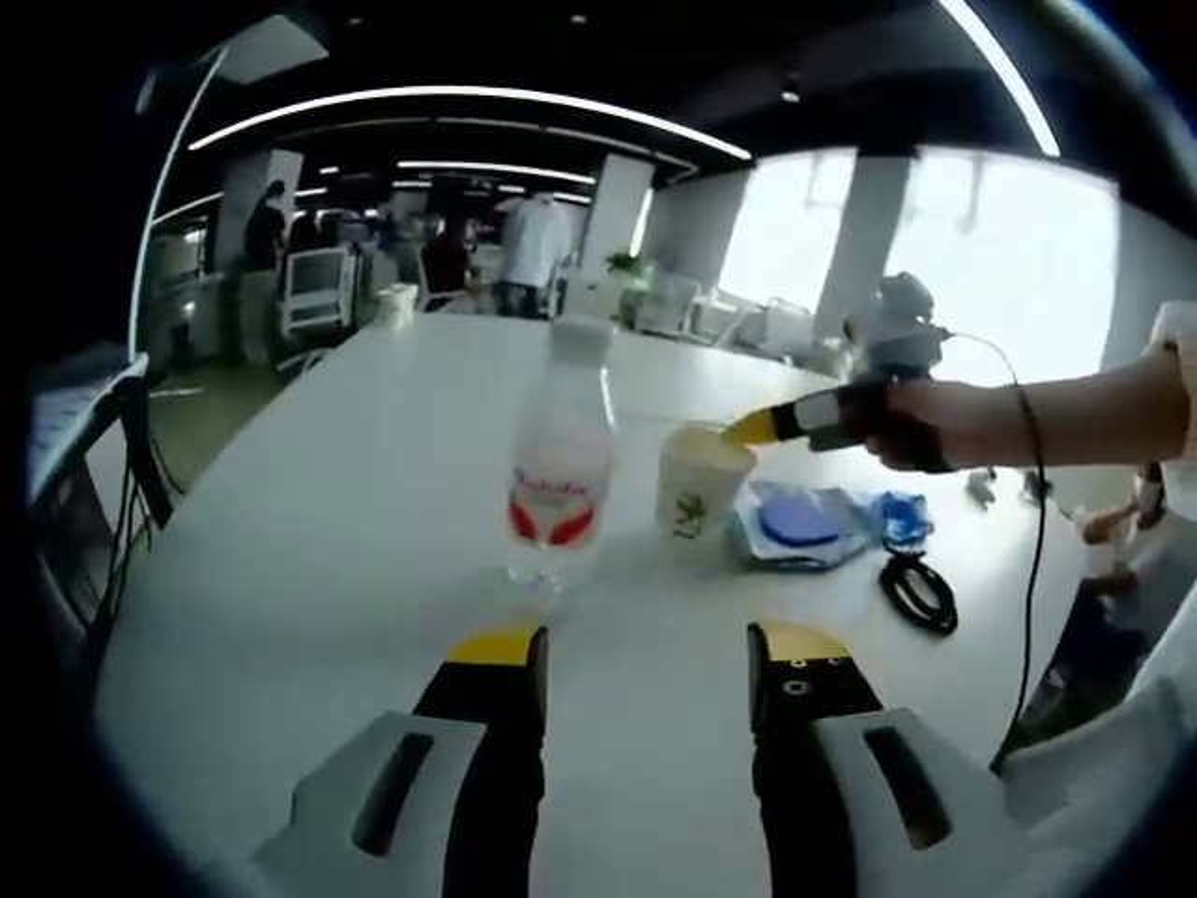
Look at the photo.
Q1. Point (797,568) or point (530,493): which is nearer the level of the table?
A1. point (797,568)

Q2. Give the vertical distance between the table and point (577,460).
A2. about 116 mm

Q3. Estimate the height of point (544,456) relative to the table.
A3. about 116 mm

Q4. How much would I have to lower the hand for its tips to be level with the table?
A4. about 106 mm

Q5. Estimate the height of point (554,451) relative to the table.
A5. about 119 mm

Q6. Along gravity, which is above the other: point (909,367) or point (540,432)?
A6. point (909,367)

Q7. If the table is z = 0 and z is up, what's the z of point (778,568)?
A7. about 0 mm

